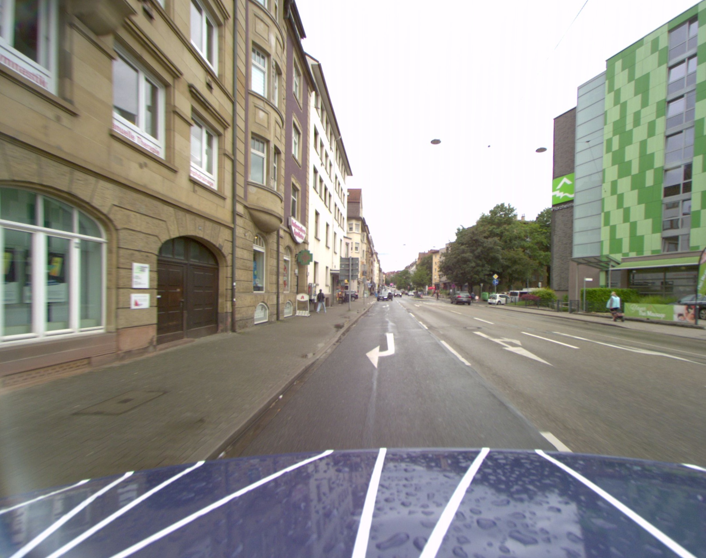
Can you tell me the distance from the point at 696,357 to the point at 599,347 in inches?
79.4

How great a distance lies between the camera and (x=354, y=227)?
51.5 meters

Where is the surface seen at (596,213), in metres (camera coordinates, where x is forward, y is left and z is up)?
(26.46, -22.80, 6.07)

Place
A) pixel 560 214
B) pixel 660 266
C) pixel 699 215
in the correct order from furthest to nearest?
1. pixel 560 214
2. pixel 699 215
3. pixel 660 266

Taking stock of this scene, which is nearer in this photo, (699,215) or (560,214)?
(699,215)

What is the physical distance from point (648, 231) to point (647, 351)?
2263 cm

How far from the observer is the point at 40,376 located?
4.95 m

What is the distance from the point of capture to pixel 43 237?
18.7ft

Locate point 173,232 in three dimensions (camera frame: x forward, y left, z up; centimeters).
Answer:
(780, 418, 107)

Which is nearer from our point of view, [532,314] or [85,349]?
[85,349]

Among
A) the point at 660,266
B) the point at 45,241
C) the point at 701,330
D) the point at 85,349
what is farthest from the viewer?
the point at 660,266

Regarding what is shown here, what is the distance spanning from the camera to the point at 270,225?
1235cm

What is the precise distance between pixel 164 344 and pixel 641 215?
32.8m

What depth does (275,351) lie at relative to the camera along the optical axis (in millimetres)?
8311

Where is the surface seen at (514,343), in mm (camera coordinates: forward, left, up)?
(8699, -4968, -1952)

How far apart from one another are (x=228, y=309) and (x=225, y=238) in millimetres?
2236

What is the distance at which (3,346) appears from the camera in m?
4.83

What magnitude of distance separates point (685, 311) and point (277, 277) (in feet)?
62.9

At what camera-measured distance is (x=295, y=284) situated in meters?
17.1

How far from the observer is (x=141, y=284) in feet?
22.3

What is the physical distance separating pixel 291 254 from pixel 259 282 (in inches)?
143

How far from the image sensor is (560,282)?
31.1m

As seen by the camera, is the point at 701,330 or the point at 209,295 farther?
the point at 701,330
